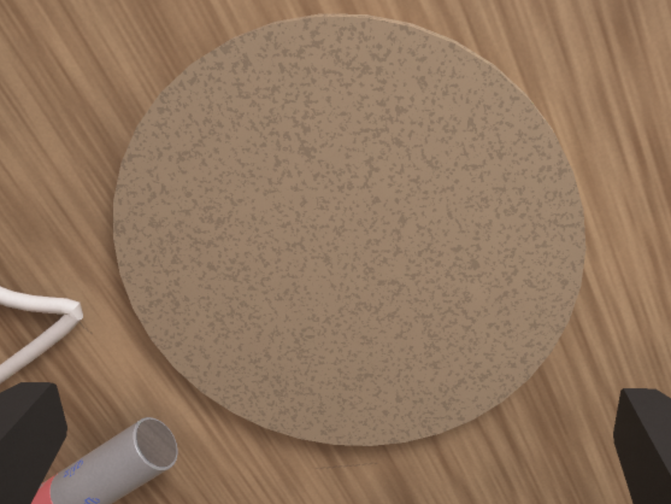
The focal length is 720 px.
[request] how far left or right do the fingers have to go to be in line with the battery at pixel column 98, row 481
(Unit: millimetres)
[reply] Left 66 millimetres.
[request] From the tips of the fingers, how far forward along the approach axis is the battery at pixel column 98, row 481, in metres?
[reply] About 0.045 metres.
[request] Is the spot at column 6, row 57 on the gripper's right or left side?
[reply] Left.
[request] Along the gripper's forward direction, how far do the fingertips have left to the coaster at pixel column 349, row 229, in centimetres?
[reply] About 5.4 centimetres.
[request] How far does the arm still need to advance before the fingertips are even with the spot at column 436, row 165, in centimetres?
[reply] About 5.4 centimetres.
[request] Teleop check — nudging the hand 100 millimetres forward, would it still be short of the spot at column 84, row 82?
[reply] No.
